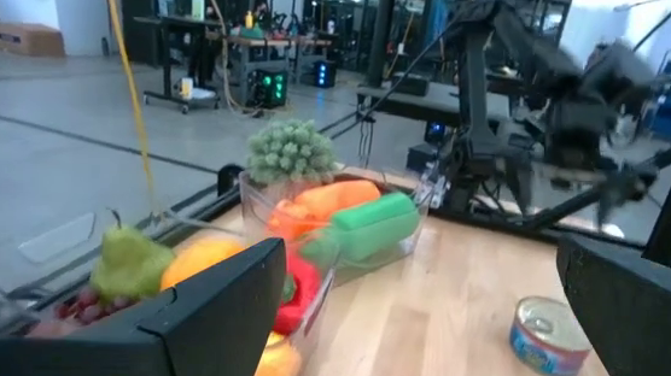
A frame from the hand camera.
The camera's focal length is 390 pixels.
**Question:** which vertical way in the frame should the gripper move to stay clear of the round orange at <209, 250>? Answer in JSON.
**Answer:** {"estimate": "up"}

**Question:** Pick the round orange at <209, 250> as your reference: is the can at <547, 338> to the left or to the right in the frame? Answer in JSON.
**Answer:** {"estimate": "right"}

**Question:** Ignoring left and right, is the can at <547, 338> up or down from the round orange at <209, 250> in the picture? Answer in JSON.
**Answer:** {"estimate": "down"}

